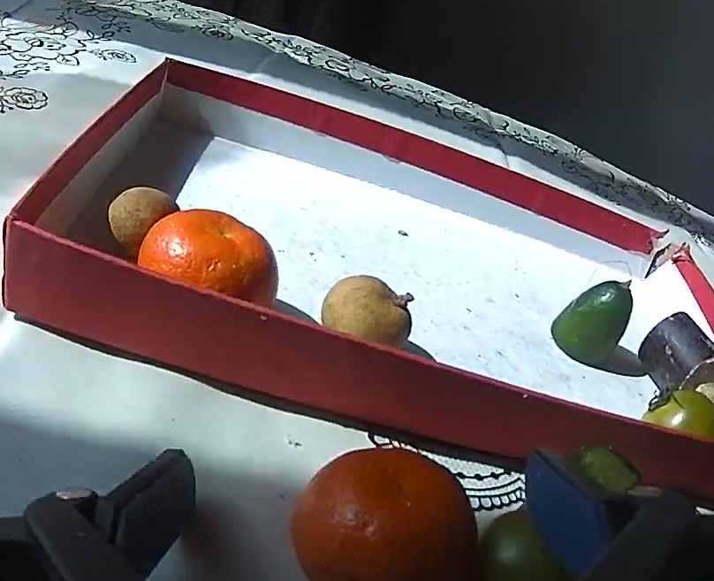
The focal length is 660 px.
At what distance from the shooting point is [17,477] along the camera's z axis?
14.6 centimetres

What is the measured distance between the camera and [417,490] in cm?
13.7

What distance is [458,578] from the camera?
0.455 ft

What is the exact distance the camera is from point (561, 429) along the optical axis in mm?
204

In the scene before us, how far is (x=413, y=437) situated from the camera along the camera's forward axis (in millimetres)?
213

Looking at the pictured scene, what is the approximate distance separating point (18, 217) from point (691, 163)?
1.35 m

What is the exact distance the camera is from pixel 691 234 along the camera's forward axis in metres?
0.57

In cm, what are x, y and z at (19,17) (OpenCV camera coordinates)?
(-25.2, -20.5, 41.6)

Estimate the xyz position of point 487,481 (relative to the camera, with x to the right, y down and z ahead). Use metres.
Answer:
(0.043, 0.063, 0.209)

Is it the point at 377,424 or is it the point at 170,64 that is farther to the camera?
the point at 170,64

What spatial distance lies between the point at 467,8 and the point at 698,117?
0.53 m

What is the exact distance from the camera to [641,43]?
1.17m

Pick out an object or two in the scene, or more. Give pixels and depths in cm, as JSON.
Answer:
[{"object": "yellow-green fruit", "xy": [683, 417], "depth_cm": 22.7}, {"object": "green round fruit", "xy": [520, 568], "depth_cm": 14.0}, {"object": "red tray", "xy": [312, 364], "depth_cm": 19.3}]

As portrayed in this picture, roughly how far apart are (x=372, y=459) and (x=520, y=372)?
0.14 metres

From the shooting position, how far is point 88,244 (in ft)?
0.75

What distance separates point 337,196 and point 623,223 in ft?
0.59

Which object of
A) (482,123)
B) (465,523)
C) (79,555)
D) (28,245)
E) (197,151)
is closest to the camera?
(79,555)

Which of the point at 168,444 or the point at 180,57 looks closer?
the point at 168,444
